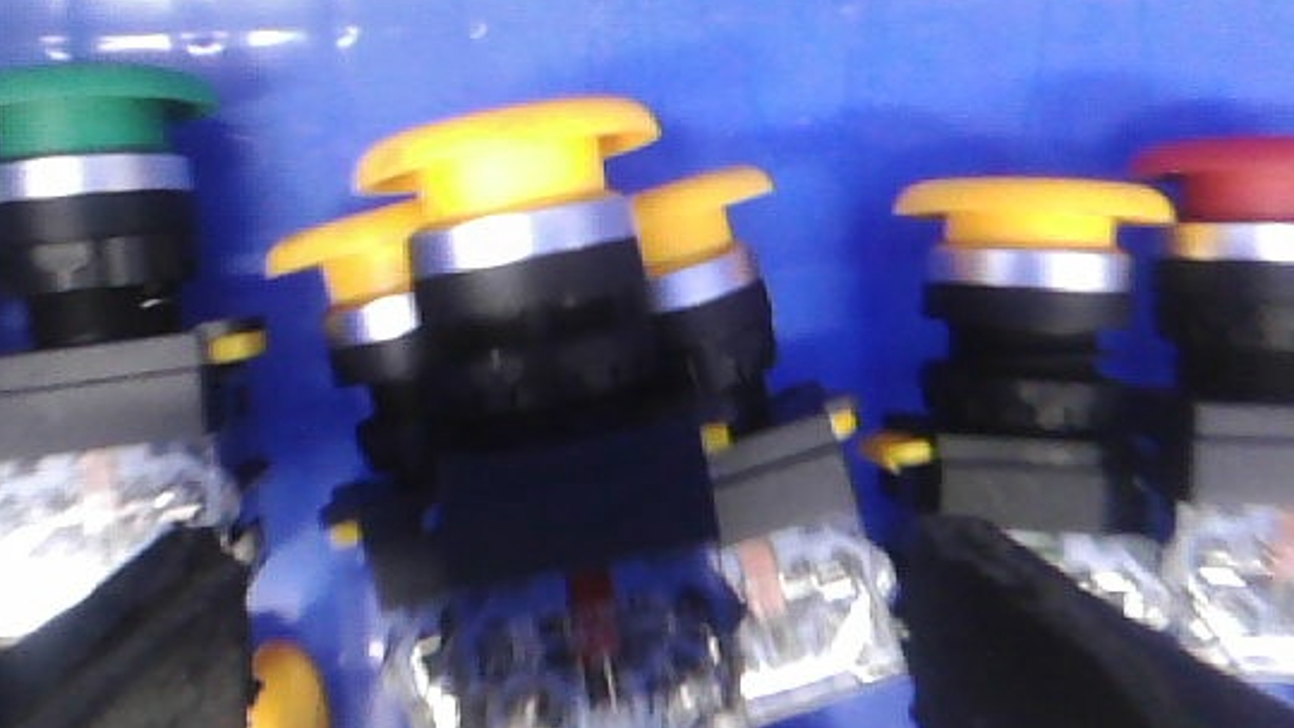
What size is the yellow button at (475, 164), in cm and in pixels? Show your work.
True span ≈ 3.7 cm
Edge pixels: (358, 186), (658, 132)
Span in pixels = √((658 - 358)² + (186 - 132)²) = 305 px
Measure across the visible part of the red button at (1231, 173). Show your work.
True span ≈ 1.2 cm
Edge pixels: (1231, 137), (1231, 221)
Span in pixels = 221 - 137 = 84 px
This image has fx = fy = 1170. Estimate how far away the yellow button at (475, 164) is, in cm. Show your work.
Distance from the camera = focal length · true span / span in pixels = 1170 · 3.7 / 305 = 14.2 cm
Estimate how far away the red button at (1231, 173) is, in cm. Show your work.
Distance from the camera = focal length · true span / span in pixels = 1170 · 1.2 / 84 = 16.7 cm
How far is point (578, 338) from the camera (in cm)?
14.0
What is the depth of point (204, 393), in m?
0.162
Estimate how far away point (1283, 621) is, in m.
0.170
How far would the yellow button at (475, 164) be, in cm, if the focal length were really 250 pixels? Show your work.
Distance from the camera = focal length · true span / span in pixels = 250 · 3.7 / 305 = 3.0 cm
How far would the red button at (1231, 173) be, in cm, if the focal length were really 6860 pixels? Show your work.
Distance from the camera = focal length · true span / span in pixels = 6860 · 1.2 / 84 = 98.0 cm
